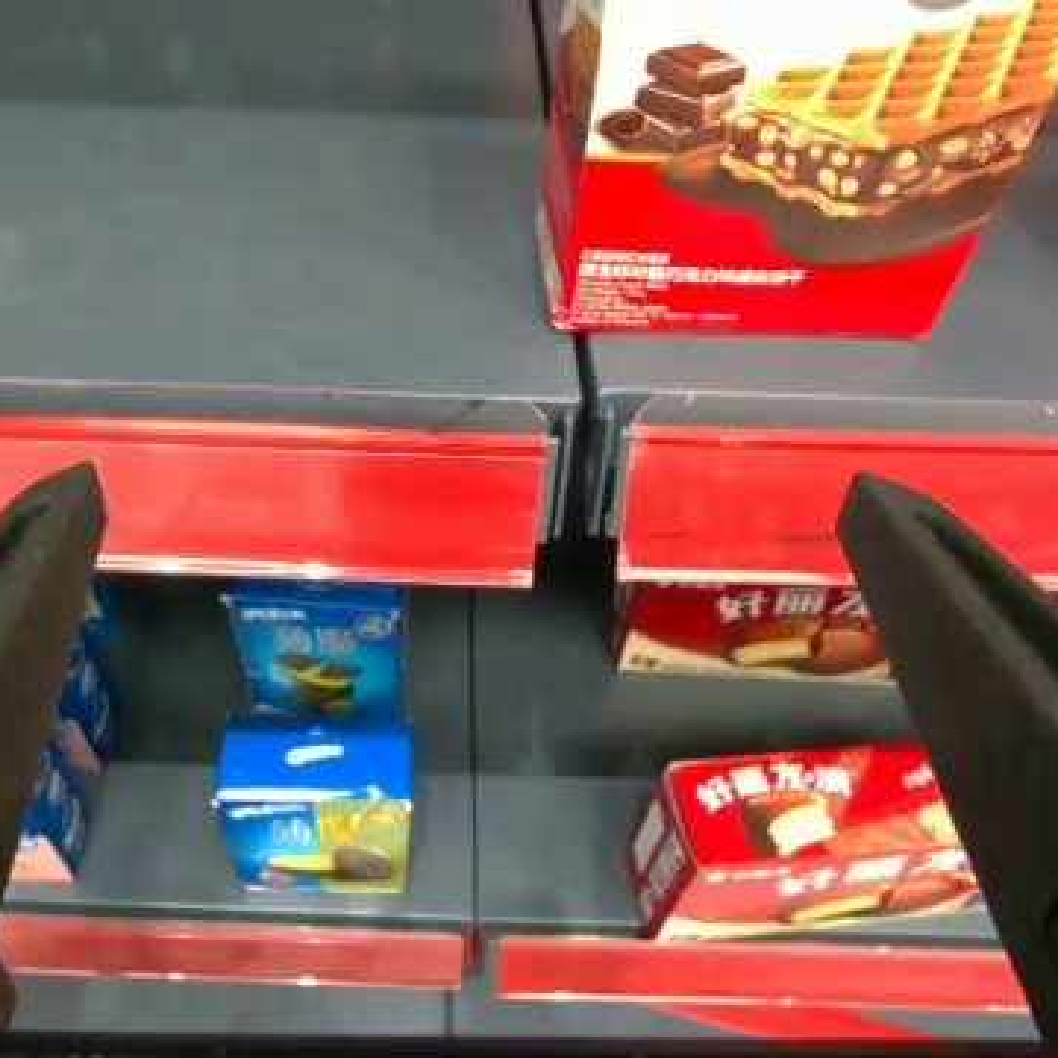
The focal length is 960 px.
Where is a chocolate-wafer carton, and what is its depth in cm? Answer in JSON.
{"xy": [789, 136], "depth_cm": 20.8}
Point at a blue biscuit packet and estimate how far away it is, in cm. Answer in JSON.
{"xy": [318, 630], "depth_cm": 55.7}
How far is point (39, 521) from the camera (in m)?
0.106
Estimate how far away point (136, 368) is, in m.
0.243
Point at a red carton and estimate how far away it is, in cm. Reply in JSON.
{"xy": [789, 839], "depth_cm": 47.4}
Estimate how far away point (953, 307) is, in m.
0.260
